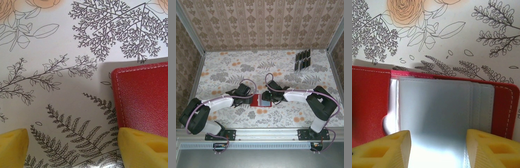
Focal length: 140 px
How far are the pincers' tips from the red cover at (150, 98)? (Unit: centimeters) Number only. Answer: 6.1
